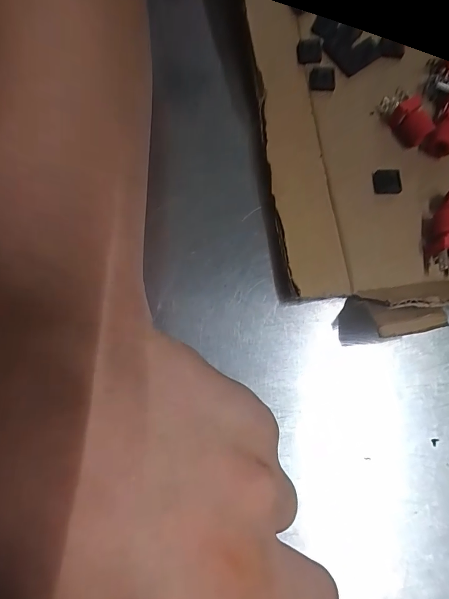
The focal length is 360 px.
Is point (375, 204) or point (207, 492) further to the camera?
point (375, 204)

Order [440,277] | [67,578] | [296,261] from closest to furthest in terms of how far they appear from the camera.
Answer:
[67,578] < [440,277] < [296,261]

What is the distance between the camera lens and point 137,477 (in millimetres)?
92

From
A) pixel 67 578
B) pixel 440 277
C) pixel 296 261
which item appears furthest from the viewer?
pixel 296 261

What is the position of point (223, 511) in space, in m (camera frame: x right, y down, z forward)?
(0.000, 0.056, 0.094)

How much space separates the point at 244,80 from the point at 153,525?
0.827ft

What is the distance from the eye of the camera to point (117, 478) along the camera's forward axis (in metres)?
0.090

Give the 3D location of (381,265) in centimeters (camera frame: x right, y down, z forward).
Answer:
(8.6, -1.9, 19.5)

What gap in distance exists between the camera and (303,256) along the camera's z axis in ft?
1.011

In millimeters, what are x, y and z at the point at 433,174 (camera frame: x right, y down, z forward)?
(120, -72, 204)

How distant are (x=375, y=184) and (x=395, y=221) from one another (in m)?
0.024

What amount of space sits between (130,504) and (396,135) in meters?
0.226

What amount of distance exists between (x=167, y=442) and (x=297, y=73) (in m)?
0.222

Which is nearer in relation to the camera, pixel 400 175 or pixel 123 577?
pixel 123 577

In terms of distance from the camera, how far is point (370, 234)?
7.79 inches

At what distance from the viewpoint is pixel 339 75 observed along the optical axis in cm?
21.3

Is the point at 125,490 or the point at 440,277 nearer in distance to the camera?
the point at 125,490

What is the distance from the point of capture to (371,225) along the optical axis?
199mm

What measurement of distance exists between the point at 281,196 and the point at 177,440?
0.689 ft

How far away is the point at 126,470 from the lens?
0.092m

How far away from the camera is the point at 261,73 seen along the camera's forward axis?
20.0 centimetres

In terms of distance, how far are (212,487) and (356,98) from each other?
222 millimetres

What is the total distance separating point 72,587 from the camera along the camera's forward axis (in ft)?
0.278
